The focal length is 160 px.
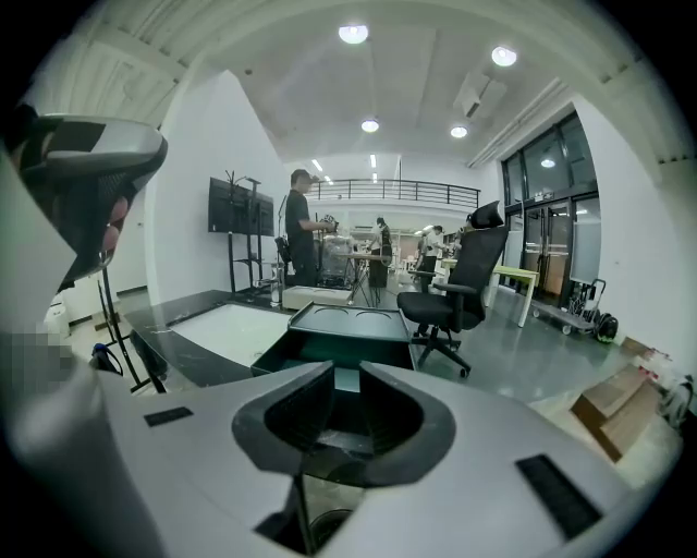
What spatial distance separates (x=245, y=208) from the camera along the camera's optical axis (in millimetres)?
1908

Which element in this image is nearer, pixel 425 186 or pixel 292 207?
pixel 292 207

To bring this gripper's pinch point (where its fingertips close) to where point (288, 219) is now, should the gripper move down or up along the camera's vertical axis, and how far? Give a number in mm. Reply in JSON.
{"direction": "up", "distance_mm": 623}

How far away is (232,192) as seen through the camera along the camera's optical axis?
162.5 cm

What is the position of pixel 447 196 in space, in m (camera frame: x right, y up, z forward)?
(3.184, 2.797, 4.500)

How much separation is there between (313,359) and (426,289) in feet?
4.013

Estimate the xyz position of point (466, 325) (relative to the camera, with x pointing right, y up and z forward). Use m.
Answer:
(0.709, -0.250, 0.850)

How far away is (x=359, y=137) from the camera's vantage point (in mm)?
4537

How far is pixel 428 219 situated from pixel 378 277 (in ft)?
10.563

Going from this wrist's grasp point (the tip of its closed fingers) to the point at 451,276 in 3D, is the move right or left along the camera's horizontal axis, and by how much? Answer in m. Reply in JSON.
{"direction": "right", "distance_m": 0.835}

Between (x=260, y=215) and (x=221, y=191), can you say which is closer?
(x=221, y=191)

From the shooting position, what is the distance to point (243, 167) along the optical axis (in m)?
1.878

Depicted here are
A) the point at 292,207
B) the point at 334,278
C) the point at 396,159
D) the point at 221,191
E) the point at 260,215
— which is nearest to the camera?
the point at 292,207

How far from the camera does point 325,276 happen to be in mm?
3085

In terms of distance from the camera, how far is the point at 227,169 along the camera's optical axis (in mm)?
1637

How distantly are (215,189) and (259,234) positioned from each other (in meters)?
0.881

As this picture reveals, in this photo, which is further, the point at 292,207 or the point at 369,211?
the point at 369,211

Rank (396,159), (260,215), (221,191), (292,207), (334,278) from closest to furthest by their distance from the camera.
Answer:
(292,207)
(221,191)
(260,215)
(334,278)
(396,159)

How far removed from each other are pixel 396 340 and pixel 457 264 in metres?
1.186

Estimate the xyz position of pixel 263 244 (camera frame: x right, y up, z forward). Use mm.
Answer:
(-1372, 626, 2457)

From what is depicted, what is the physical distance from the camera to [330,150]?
486.9cm

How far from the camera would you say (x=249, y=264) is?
213.6cm

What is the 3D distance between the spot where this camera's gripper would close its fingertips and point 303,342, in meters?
0.245

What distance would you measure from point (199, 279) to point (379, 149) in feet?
20.362

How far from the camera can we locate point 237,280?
2.142 meters

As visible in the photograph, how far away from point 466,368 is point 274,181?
3654 millimetres

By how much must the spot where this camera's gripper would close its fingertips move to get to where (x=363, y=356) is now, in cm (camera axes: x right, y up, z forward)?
(3.6, -9.1, 20.1)
